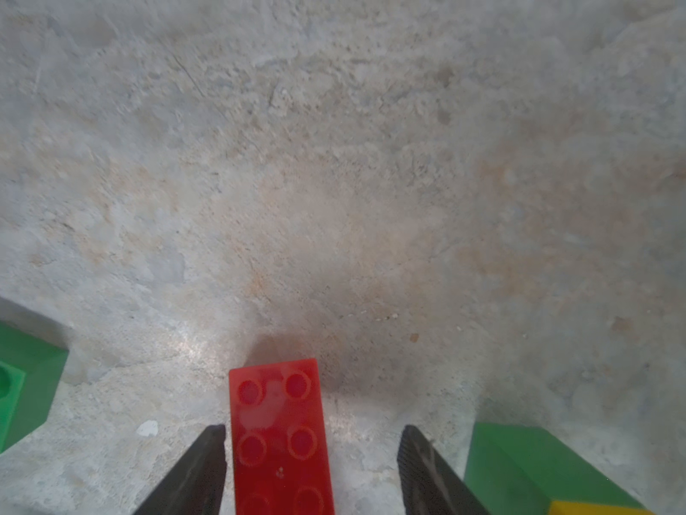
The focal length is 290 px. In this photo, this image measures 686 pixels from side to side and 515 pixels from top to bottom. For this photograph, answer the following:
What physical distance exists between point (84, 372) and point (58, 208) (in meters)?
0.063

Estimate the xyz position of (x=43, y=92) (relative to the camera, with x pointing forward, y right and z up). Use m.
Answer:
(0.099, -0.113, 0.058)

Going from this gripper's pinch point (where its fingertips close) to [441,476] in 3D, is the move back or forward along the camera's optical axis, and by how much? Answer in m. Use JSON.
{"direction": "back", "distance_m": 0.019}

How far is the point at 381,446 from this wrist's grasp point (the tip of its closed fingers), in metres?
0.048

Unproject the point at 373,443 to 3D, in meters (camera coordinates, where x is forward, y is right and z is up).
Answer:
(0.125, 0.013, -0.075)

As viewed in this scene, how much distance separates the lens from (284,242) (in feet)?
0.376

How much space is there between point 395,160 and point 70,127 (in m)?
0.125

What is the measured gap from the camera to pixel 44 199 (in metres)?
0.101

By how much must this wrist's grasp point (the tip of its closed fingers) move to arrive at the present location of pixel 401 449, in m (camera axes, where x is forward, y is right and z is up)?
(0.000, 0.029, -0.002)

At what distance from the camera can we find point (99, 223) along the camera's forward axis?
104 millimetres

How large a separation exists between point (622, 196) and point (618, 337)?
2.18 inches

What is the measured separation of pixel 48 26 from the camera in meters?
0.098

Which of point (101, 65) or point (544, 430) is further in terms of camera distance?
point (544, 430)

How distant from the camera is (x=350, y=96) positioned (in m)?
0.115

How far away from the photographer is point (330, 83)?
114 mm

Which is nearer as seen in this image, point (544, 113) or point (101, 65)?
point (101, 65)

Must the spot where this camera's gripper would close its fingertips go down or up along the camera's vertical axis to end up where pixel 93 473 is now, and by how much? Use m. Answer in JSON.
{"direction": "down", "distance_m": 0.032}

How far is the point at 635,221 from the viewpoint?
13.4 centimetres

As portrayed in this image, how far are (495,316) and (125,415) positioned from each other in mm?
161

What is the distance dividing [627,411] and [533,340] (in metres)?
0.055

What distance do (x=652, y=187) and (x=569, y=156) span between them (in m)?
0.037

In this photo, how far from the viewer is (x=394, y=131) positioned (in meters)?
0.118

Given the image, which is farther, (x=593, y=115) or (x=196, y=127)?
(x=593, y=115)

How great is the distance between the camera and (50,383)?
101mm

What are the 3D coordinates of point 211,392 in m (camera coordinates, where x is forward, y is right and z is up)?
(0.114, -0.056, -0.053)
